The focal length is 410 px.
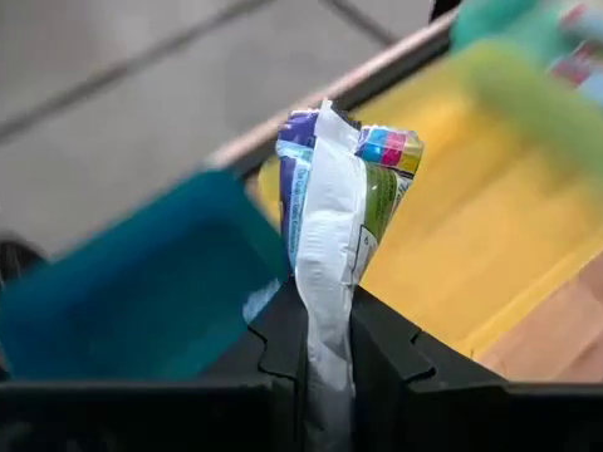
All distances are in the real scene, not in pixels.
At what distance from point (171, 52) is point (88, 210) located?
0.874m

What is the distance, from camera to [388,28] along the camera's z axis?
1875 millimetres

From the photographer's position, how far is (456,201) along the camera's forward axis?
1.237 feet

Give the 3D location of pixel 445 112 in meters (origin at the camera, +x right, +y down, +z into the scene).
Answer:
(0.148, -0.117, 0.422)

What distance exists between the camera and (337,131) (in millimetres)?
104

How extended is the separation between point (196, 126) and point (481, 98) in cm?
138.5

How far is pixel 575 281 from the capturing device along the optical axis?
34.0 centimetres

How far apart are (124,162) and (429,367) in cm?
167.0

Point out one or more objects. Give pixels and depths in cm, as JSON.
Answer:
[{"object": "blue-white granola bar", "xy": [331, 215], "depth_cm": 9.1}]

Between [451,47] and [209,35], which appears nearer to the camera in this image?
[451,47]

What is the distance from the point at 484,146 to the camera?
1.332ft

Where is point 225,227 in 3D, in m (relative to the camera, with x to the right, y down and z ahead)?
(-0.067, 0.002, 0.356)

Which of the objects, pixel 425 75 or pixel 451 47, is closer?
pixel 425 75

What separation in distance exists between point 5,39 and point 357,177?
253.9 cm

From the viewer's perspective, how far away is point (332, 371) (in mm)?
79

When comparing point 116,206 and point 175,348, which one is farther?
point 116,206

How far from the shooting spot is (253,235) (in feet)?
1.135

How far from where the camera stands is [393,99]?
35.1 cm
